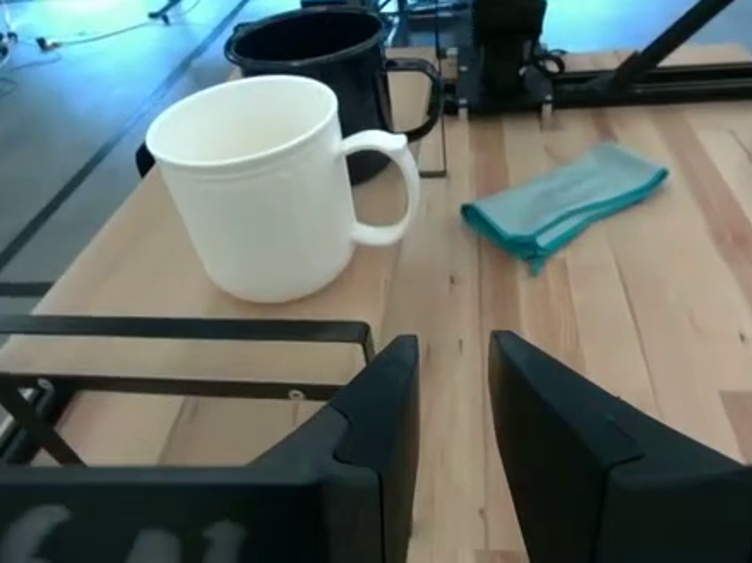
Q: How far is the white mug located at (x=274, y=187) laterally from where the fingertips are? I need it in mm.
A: 64 mm to the left
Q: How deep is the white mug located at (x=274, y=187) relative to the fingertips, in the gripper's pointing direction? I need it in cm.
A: 13.6 cm
